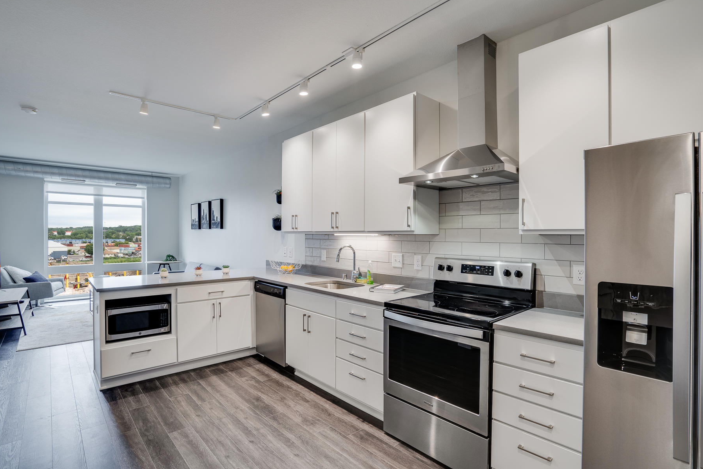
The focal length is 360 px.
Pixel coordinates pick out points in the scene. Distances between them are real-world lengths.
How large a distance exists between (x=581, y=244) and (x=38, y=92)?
4.56 metres

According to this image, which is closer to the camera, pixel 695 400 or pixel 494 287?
pixel 695 400

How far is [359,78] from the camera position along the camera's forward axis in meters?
3.08

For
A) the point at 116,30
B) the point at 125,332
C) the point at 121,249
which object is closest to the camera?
the point at 116,30

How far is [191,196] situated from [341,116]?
4.99m

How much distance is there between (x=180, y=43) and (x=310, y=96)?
1.23 metres

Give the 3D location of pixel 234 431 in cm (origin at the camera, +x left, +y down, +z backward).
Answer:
(80, 135, -248)

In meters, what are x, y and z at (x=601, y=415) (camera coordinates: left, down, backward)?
(-0.96, 0.70, -1.37)

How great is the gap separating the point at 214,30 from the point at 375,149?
1335mm

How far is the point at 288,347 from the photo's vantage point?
3401 mm

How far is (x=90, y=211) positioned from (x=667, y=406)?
30.2 ft

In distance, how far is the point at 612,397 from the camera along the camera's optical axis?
1.34m

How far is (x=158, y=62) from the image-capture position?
2.77m

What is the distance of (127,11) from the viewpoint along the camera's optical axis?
85.0 inches

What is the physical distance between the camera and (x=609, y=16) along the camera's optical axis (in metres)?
2.00

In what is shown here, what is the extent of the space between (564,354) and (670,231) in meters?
0.71

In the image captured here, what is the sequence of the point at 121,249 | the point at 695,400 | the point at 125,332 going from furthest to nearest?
the point at 121,249
the point at 125,332
the point at 695,400

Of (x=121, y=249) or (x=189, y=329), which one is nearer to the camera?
(x=189, y=329)

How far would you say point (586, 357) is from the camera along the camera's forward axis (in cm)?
141

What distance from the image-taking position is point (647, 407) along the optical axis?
4.11ft

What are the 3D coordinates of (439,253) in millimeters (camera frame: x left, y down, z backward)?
(-691, 146, -2820)

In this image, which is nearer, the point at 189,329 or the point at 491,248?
the point at 491,248

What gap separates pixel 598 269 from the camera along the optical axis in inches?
54.2
